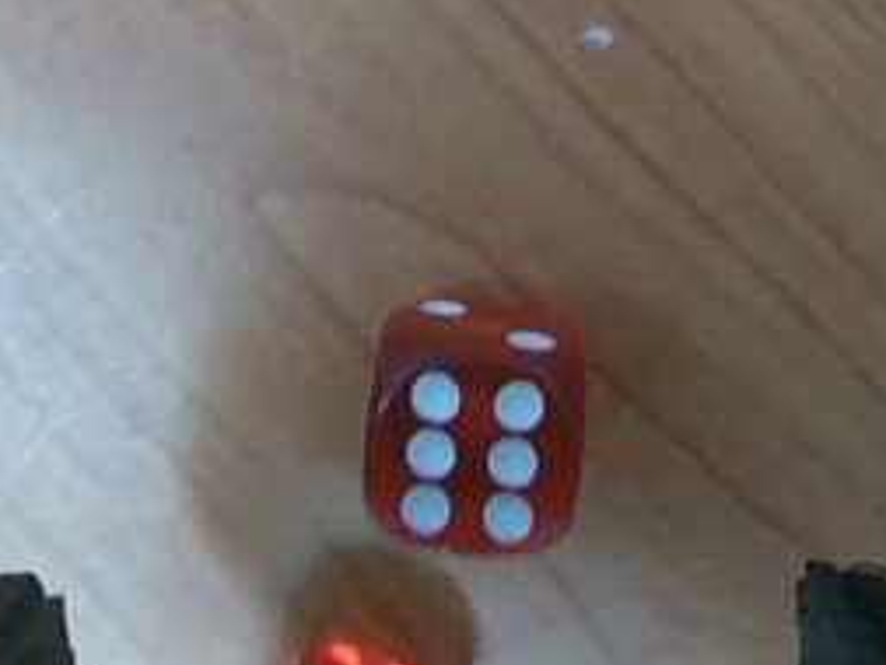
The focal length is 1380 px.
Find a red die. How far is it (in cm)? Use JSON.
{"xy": [481, 386], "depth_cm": 9.8}
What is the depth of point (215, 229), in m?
0.114
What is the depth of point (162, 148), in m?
0.113
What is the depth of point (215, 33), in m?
0.112
